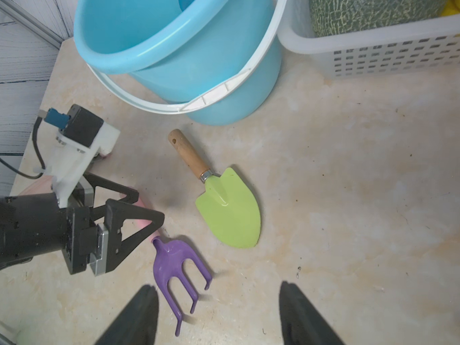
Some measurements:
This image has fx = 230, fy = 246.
How far up or down in the gripper frame must the TCP shift to be aligned with the light-blue plastic bucket near (x=179, y=51)?
7.9 cm up
Does the TCP fall short of the light-blue plastic bucket near (x=179, y=51) after 10 cm along its heading? Return a boolean.
True
Which way is the light-blue plastic bucket near (x=179, y=51) from the fingertips, left or right, and how far?
3.3 cm left
What's the fingertip-to-target distance if the target is the trowel near (x=226, y=205)?
About 19.9 cm
